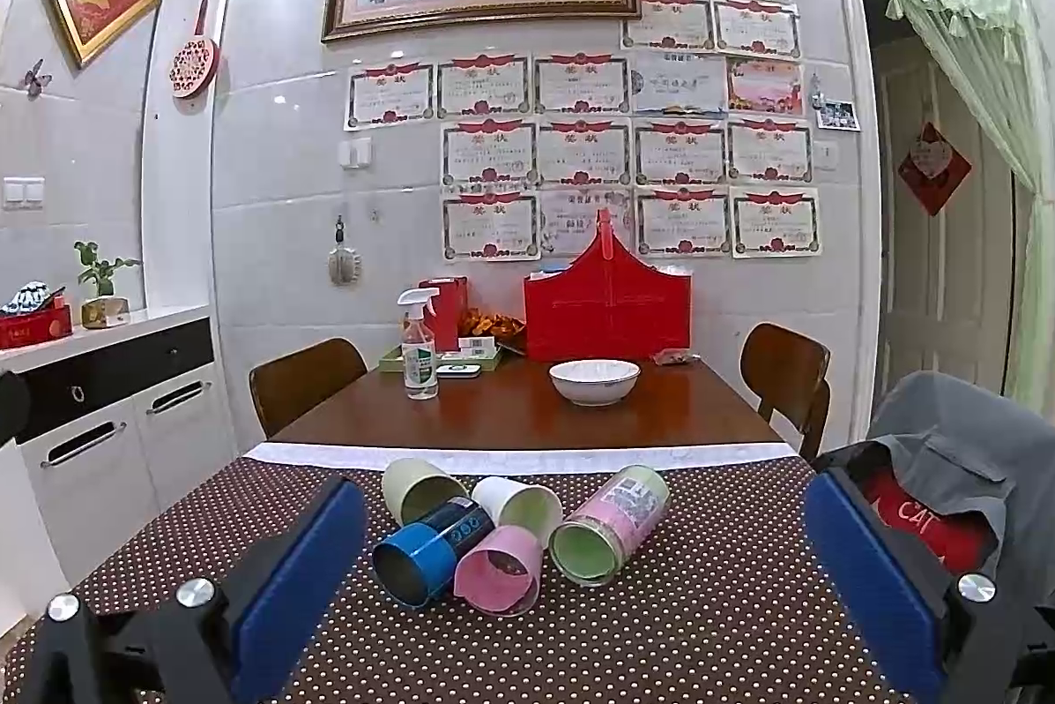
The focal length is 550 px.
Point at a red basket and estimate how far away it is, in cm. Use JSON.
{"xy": [607, 305], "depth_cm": 135.2}
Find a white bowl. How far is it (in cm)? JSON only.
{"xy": [593, 382], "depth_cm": 96.6}
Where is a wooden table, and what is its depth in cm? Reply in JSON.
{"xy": [529, 415], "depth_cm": 95.2}
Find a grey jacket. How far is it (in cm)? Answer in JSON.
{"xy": [977, 473], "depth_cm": 59.1}
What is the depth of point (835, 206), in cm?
151.9
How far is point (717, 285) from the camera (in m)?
1.554
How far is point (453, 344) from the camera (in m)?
1.421
